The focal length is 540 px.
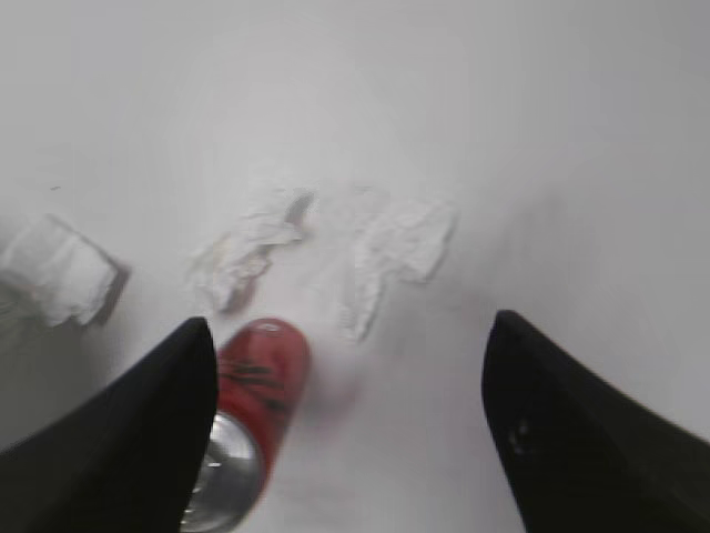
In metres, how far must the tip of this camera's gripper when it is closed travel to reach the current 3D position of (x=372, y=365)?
0.23

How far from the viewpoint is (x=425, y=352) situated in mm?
342

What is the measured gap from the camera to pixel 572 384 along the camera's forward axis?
0.09 meters

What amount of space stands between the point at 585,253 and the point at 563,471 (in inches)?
10.82

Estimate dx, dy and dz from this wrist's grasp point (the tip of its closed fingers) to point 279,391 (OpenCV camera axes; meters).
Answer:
(-0.035, 0.042, 0.134)

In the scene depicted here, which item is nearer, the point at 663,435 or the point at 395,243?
the point at 663,435

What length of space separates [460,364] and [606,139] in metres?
0.16

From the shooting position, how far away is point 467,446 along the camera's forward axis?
1.135 ft

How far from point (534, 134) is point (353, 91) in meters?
0.11

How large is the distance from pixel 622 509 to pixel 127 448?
6.6 cm

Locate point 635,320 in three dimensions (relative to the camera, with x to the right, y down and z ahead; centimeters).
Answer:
(17.1, 4.6, 33.8)

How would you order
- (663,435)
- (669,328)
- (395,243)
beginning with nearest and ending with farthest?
(663,435), (395,243), (669,328)

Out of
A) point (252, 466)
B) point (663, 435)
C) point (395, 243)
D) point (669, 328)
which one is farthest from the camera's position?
point (669, 328)

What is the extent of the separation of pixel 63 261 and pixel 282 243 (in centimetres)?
13.3

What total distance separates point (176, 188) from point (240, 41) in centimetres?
9.7

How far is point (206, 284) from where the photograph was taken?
33.7 centimetres

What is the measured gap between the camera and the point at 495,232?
0.34 meters

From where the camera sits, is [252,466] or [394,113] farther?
[394,113]

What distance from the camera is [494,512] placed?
34.9 cm

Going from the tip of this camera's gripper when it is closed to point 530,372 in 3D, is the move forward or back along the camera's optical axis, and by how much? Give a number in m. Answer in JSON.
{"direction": "back", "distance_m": 0.026}

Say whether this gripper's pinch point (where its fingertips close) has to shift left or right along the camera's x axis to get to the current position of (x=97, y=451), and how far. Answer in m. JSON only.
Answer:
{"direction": "left", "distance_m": 0.033}

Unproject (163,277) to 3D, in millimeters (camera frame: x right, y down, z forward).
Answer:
(-121, 19, 342)

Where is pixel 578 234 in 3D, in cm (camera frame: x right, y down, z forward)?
(13.5, -0.7, 33.4)

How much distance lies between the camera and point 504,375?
10.8 centimetres

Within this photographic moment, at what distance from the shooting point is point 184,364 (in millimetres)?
101

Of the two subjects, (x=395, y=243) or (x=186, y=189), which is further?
(x=186, y=189)

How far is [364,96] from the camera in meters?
0.33
